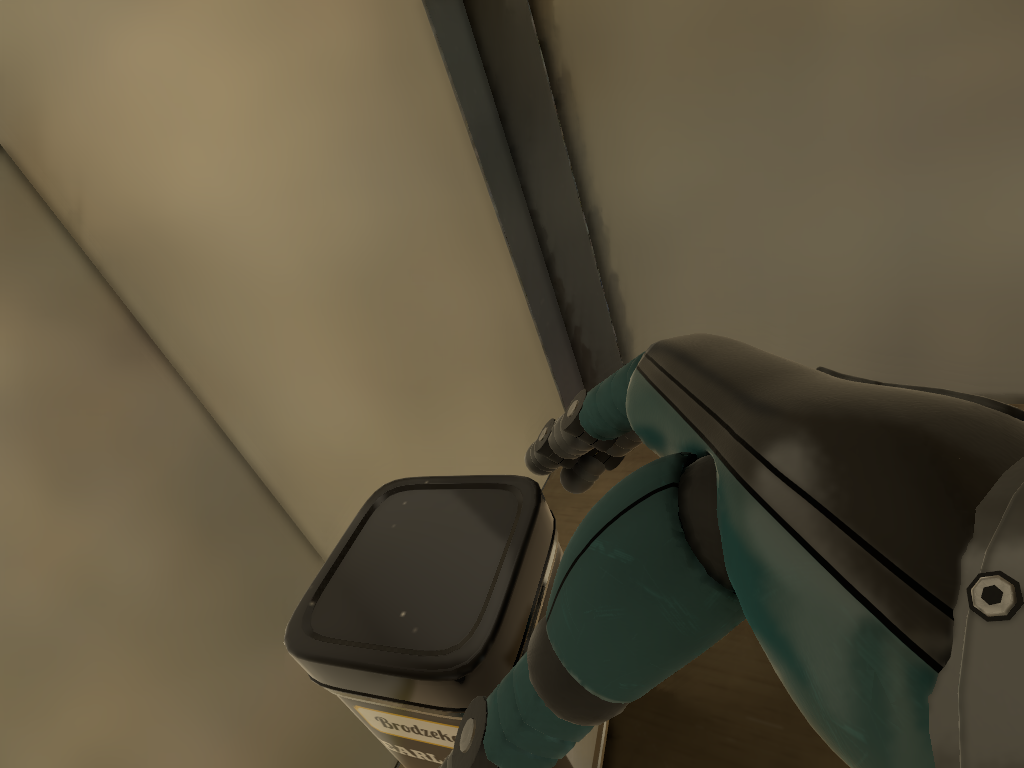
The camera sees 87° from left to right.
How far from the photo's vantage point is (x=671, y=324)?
14.60 inches

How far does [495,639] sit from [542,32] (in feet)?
0.987

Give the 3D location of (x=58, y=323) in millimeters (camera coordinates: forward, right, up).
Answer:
(628, -526, 70)

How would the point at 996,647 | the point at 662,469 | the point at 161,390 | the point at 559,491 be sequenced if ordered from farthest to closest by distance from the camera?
1. the point at 161,390
2. the point at 559,491
3. the point at 662,469
4. the point at 996,647

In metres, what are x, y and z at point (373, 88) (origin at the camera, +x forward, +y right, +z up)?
(0.358, -0.092, 0.195)

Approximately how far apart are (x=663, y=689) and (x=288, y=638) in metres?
0.158

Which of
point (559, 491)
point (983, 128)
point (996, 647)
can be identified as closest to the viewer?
point (996, 647)

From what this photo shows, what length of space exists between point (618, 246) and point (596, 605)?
0.295m

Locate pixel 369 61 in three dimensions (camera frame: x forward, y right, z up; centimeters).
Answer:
(34.8, -9.2, 20.7)

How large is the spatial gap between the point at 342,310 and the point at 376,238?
0.101 meters

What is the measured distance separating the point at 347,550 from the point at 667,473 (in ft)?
0.471

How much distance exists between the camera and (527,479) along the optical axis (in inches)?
7.65

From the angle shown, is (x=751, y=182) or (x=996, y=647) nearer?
(x=996, y=647)

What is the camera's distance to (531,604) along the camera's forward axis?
169mm

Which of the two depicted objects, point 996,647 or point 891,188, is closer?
point 996,647

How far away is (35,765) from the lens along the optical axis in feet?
1.995

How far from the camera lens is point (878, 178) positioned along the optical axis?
271 millimetres

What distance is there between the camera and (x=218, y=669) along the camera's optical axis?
2.576 feet

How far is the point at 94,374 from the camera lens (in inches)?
25.89

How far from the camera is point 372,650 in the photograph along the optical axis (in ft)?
0.512

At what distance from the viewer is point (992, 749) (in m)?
0.041

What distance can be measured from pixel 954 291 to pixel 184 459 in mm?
839

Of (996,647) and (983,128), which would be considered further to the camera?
(983,128)
